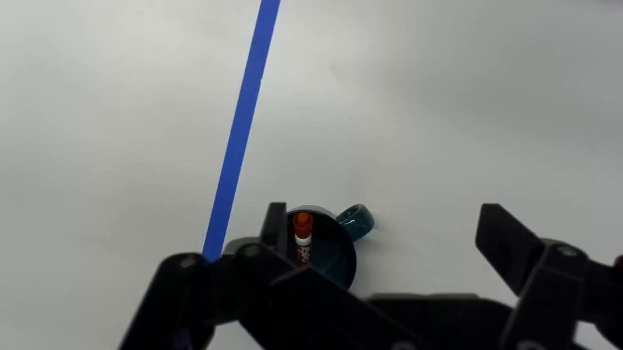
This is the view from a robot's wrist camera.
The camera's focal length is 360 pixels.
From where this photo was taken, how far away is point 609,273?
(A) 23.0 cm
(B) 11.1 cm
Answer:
B
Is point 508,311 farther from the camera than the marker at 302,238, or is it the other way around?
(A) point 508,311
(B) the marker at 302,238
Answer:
B
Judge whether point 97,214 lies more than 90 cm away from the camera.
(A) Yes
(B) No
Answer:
B
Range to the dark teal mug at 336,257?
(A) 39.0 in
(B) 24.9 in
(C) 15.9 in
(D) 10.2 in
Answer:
C
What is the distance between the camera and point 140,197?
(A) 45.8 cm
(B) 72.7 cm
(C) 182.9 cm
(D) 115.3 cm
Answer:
A
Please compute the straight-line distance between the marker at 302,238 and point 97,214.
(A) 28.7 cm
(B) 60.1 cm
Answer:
A
